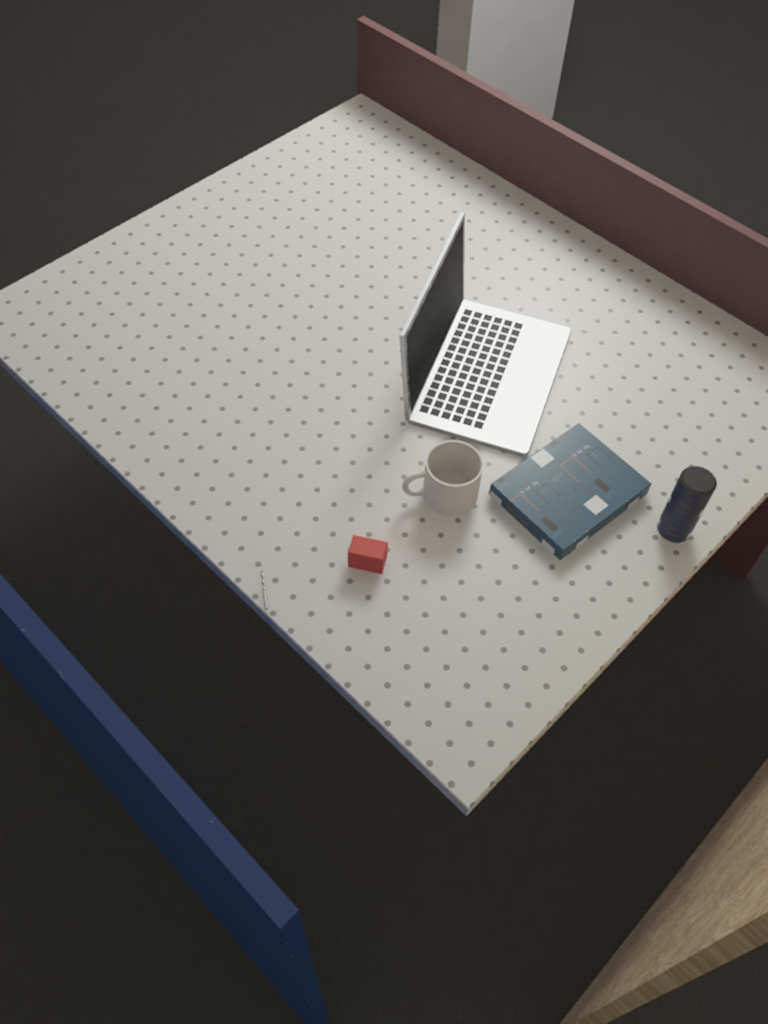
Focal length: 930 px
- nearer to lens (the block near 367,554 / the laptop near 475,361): the block
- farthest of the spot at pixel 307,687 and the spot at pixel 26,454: the spot at pixel 26,454
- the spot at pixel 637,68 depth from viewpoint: 333 cm
